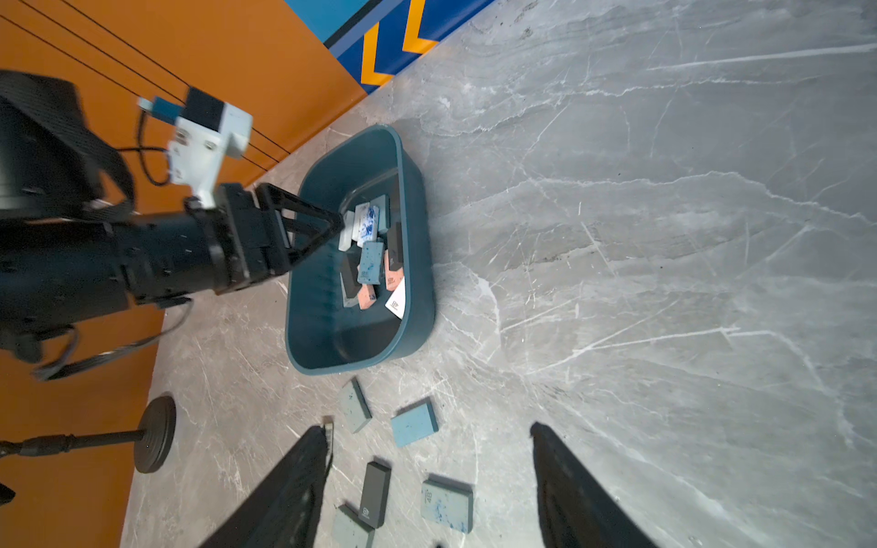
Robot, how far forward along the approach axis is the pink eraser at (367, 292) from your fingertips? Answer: That'd be 23.5 cm.
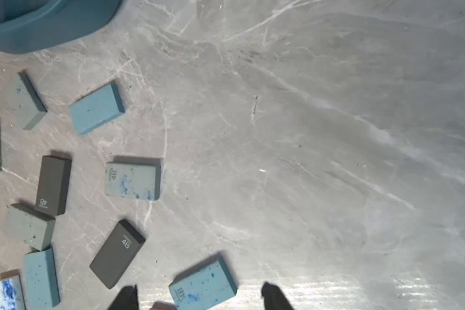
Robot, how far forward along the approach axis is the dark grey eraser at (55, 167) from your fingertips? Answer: That'd be 15.5 cm.
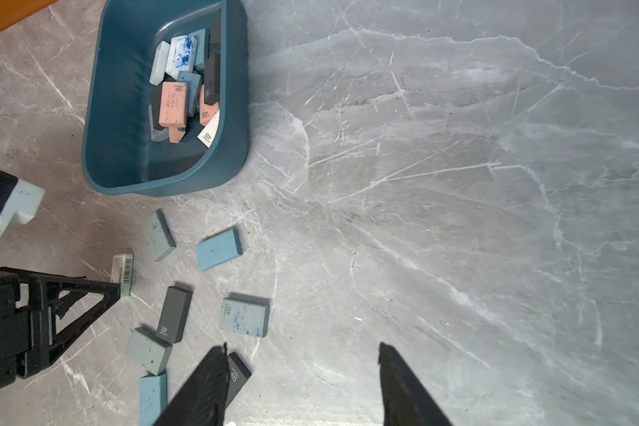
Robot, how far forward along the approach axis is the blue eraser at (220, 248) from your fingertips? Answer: That'd be 16.8 cm.
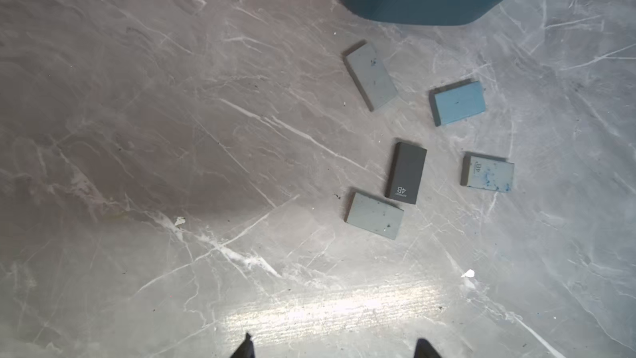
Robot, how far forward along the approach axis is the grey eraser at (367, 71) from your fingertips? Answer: That'd be 17.1 cm.
